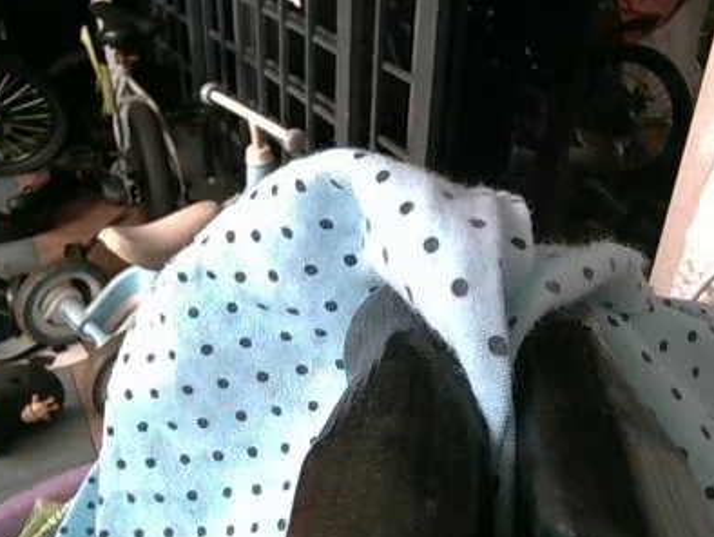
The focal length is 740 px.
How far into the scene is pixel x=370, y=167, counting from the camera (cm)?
Roughly 9.6 cm.
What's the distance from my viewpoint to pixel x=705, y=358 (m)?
Somewhere near 0.111 m.
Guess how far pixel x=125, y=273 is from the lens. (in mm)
The depth is 1358 mm.
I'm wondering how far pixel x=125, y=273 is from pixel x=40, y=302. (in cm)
Straight line: 16.9 cm.
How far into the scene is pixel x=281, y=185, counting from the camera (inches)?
Roughly 4.1 in.
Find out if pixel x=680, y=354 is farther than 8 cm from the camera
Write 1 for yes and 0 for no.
1
